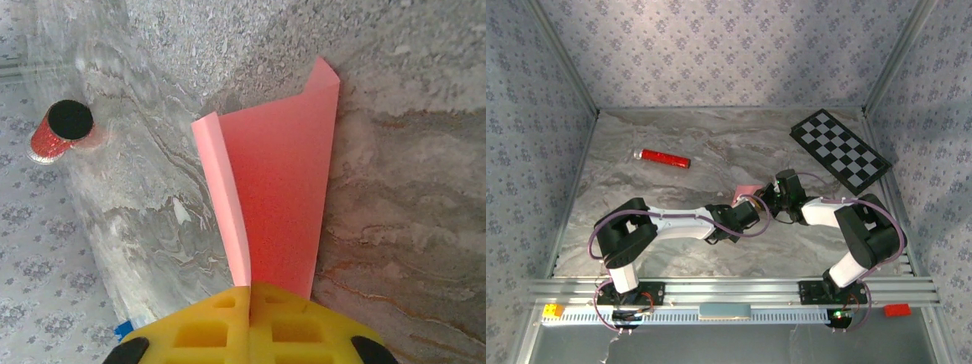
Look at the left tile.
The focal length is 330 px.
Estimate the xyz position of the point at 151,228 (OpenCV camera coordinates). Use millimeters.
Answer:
(-74, 38, 268)

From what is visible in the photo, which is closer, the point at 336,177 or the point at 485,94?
the point at 485,94

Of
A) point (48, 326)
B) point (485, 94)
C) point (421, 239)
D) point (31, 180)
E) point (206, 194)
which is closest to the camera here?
point (485, 94)

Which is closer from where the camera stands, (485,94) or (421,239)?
(485,94)

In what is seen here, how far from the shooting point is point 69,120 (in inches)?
11.69

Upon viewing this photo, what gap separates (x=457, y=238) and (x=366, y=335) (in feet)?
0.108

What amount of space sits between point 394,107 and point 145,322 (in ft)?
1.423

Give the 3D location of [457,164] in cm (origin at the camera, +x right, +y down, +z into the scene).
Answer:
(4.7, -0.4, 7.0)

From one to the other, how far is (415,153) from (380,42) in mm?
27

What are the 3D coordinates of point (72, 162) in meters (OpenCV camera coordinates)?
(-0.253, -0.029, 0.487)

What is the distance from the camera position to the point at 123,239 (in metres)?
0.369

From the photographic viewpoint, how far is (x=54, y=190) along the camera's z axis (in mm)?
674

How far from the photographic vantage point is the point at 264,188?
0.320ft

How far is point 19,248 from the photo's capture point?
24.46 inches

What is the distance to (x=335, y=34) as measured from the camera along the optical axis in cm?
8.3

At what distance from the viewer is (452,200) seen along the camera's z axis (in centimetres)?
7.3

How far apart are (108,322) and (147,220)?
20.20 inches

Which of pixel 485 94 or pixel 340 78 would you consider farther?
pixel 340 78

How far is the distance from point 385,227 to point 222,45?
8.5 cm

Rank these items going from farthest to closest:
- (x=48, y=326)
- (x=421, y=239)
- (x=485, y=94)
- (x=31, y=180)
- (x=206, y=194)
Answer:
(x=31, y=180) → (x=48, y=326) → (x=206, y=194) → (x=421, y=239) → (x=485, y=94)

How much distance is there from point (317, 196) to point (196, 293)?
0.519 feet

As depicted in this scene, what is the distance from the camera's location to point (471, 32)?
6.1cm

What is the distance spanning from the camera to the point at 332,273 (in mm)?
113
